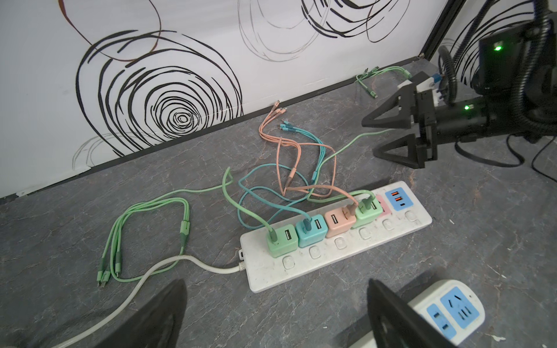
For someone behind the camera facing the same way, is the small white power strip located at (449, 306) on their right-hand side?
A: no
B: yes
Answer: B: yes
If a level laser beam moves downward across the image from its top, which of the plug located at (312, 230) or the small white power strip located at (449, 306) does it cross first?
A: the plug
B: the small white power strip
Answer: A: the plug
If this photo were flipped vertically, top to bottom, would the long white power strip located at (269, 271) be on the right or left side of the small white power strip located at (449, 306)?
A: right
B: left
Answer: B: left
